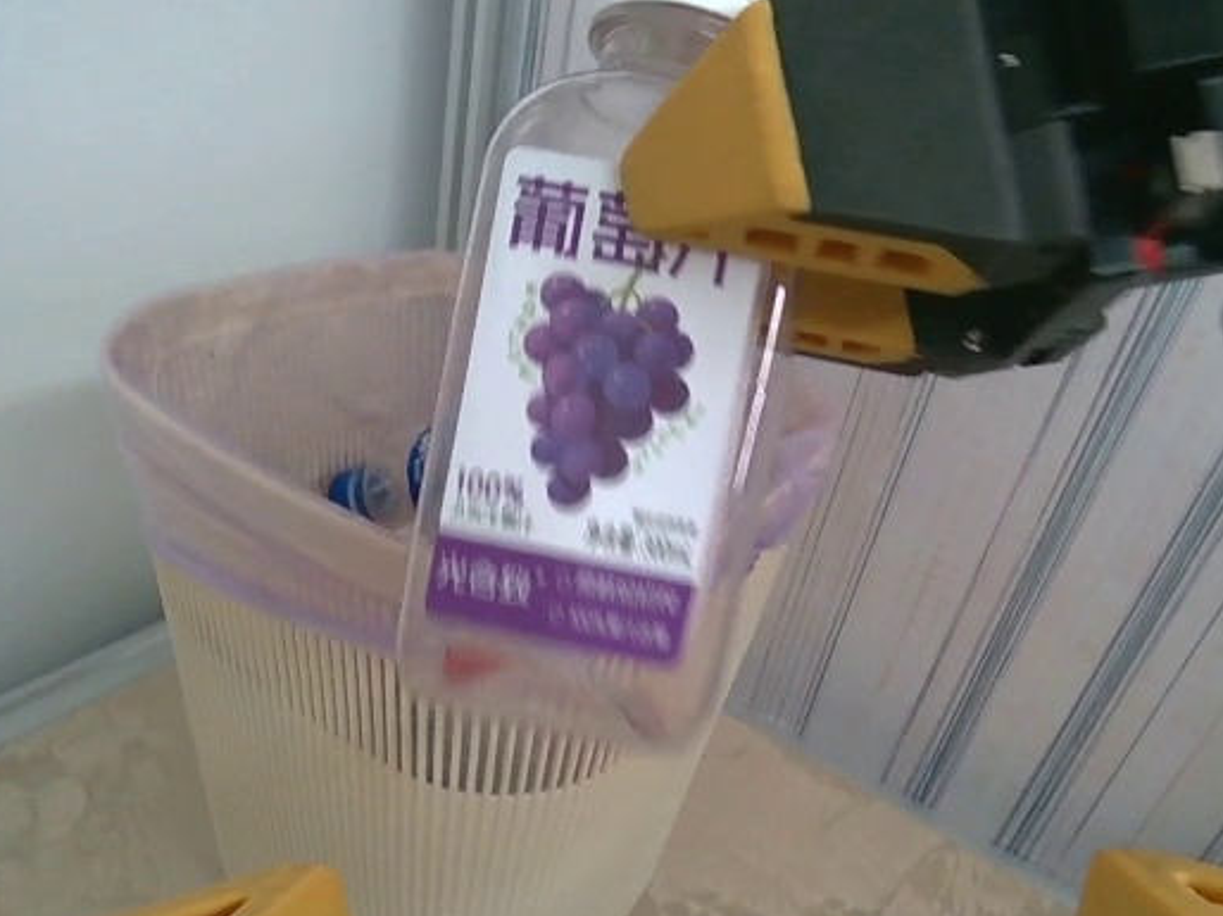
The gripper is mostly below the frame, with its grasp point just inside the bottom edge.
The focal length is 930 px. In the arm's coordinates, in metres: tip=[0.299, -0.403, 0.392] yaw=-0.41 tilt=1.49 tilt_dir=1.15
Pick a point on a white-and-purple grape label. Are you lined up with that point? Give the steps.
White-and-purple grape label: at (586, 422)
Where the gripper would land if lowered vertically: below the image
Offset right in the image ≈ -0.025 m
Offset up in the image ≈ 0.103 m
Image right, in the arm's axes = (cos(yaw), sin(yaw)) = (cos(-0.41), sin(-0.41)) = (0.917, -0.399)
Image up, in the arm's axes = (-sin(yaw), cos(yaw)) = (0.399, 0.917)
Move = offset right * image right + offset up * image up = -0.025 * (0.917, -0.399) + 0.103 * (0.399, 0.917) = (0.018, 0.104) m
Target = tip + move = (0.299, -0.403) + (0.018, 0.104) = (0.317, -0.299) m
Distance to move = sqrt(0.018^2 + 0.104^2) = 0.106 m
Lined up (within 0.02 m)? 0.106 >= 0.02, so no
